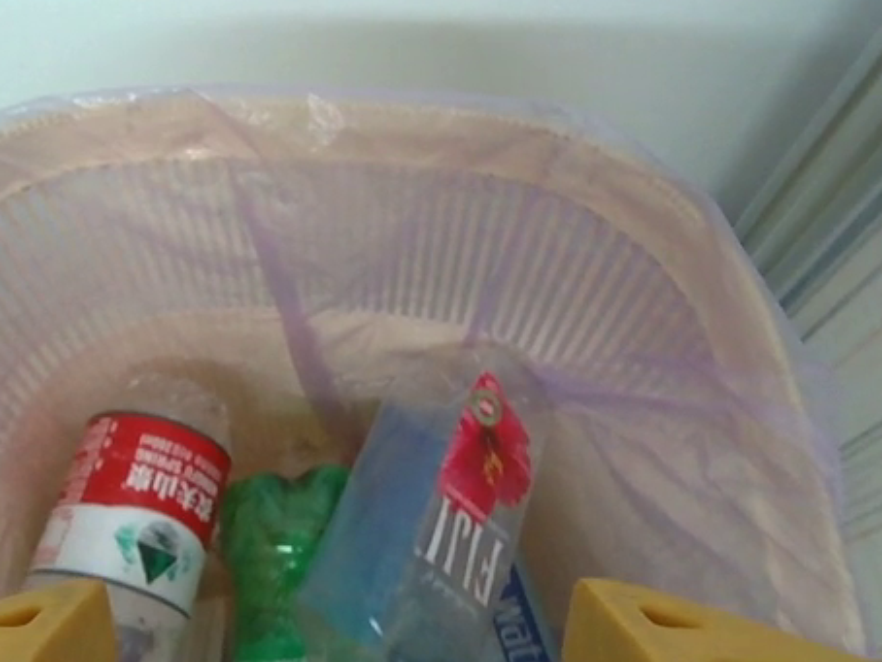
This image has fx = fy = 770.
**Tell me which way, left or right, the TCP should go for the green bottle at column 272, row 519. Reply in plain English.**
Left, no doubt.

**Distance from the jaw tips to the green bottle at column 272, row 519 along the approach axis? Reply in plain English.**
Something like 161 millimeters.

